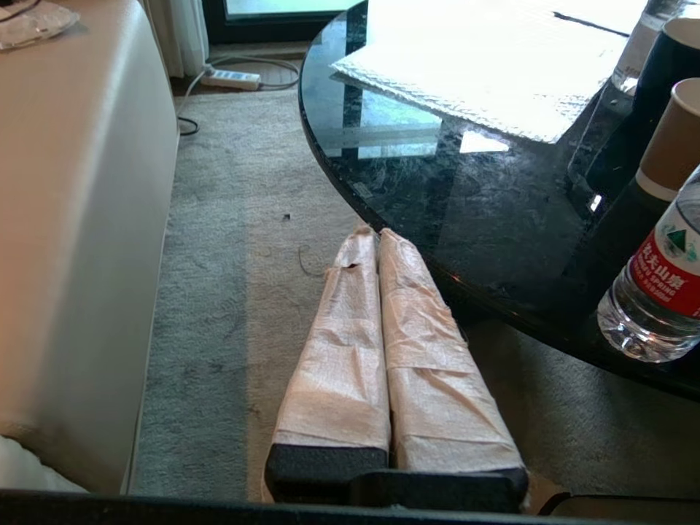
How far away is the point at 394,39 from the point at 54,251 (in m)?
0.557

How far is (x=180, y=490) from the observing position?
2.256ft

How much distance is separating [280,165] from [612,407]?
903 mm

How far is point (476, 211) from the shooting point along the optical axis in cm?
46.5

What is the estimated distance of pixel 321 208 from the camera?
1.118 m

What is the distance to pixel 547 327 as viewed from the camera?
378 mm

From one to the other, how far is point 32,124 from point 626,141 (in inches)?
27.06

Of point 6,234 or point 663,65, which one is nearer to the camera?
point 6,234

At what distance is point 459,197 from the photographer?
477 millimetres

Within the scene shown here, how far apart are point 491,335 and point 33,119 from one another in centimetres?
79.4

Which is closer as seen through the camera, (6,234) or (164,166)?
(6,234)

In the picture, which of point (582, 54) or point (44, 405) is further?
point (582, 54)

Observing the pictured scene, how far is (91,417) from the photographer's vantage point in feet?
1.416

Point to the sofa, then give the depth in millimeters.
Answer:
(9,219), 439 millimeters

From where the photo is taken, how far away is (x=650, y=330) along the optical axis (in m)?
0.328

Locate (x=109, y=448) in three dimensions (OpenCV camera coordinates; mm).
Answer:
(-246, 190, 466)

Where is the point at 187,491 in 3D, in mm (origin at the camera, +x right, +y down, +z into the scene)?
(-245, 343, 688)

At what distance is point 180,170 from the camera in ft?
3.937
